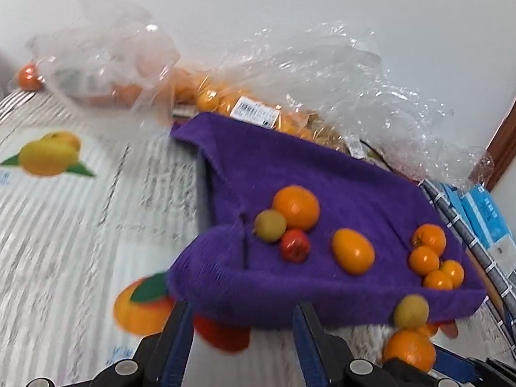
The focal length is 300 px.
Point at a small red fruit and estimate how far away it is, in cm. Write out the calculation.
Location: (294, 246)
Edge pixels: (294, 228), (294, 263)
Span in pixels = 263 - 228 = 35 px
Real span: about 2.6 cm
Depth = focal length * real span / span in pixels = 300 * 2.6 / 35 = 22.3 cm
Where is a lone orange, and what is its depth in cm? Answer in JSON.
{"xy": [28, 77], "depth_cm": 26.3}
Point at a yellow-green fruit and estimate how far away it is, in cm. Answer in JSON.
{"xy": [411, 311], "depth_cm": 19.1}
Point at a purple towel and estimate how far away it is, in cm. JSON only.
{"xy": [248, 290], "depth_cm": 16.2}
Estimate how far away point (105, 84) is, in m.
0.241
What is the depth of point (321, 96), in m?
0.421
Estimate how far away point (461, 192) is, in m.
0.486
